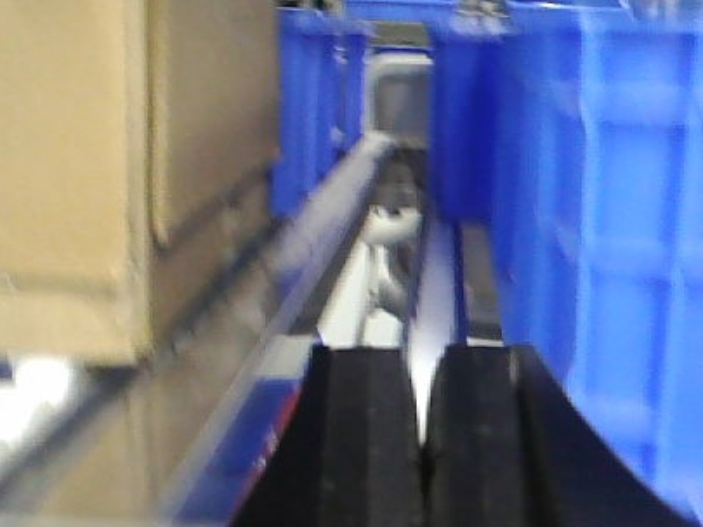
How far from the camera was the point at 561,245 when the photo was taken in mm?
305

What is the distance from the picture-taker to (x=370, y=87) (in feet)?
3.823

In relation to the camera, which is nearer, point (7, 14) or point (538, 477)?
point (538, 477)

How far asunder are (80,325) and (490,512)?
368 mm

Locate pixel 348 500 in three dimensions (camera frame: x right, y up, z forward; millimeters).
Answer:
(0, -22, 84)

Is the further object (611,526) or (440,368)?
(440,368)

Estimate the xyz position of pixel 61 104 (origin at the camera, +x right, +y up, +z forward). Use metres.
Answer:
(-0.127, 0.070, 0.387)

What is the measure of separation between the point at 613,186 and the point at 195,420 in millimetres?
201

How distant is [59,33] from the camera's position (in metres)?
0.377

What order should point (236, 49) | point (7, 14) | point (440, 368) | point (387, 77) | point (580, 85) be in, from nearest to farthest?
point (440, 368) → point (580, 85) → point (7, 14) → point (236, 49) → point (387, 77)

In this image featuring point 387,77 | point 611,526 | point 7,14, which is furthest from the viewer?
point 387,77

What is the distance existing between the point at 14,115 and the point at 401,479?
35.0 centimetres

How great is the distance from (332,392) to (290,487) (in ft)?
0.055

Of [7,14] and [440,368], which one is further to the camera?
[7,14]

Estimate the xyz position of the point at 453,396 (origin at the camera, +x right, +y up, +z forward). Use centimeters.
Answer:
(1.2, -1.5, 10.1)

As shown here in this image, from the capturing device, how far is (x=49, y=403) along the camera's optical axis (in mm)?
397

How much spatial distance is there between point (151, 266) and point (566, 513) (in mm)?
366

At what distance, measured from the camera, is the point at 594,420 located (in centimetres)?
30.8

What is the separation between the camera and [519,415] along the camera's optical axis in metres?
0.097

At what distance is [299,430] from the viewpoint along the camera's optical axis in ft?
0.316

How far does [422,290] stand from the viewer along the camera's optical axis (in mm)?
577

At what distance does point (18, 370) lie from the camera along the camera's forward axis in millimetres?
426
